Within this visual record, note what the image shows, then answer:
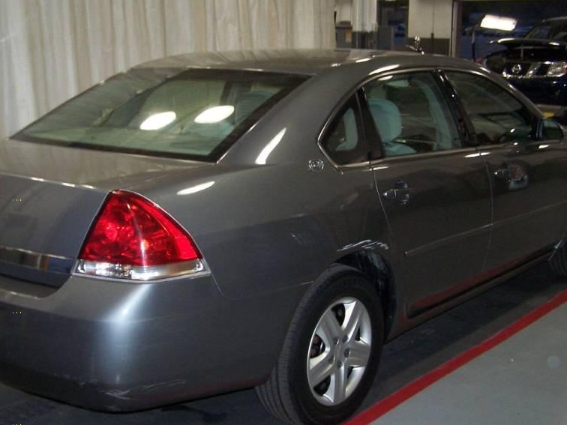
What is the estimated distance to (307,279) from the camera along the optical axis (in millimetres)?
2972

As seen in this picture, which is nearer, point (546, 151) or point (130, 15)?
point (546, 151)

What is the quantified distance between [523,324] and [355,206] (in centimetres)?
180

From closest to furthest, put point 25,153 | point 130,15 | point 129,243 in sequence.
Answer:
point 129,243 < point 25,153 < point 130,15

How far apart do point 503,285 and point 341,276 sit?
7.98ft

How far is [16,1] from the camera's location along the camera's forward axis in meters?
7.35

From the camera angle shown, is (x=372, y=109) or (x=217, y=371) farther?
(x=372, y=109)

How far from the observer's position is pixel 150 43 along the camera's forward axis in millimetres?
8799

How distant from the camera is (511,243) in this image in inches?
169

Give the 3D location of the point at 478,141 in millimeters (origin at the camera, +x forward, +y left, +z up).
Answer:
(4068, -989, 361)

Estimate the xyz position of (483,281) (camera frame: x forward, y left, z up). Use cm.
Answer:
(419, -104, -36)

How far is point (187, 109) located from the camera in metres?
3.43

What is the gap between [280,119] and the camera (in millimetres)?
3114

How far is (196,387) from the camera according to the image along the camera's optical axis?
2.71 metres

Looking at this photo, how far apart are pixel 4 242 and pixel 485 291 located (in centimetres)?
257

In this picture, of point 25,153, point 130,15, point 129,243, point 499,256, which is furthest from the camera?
point 130,15

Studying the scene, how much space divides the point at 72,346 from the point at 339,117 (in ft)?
4.79

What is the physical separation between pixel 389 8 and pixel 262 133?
69.8ft

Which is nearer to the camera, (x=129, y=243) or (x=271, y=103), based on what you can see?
(x=129, y=243)

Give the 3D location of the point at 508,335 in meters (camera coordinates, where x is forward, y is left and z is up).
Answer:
(4.33, -1.21, -0.67)

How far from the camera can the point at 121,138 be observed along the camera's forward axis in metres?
3.30

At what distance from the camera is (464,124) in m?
4.00

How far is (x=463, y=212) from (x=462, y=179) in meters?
0.16
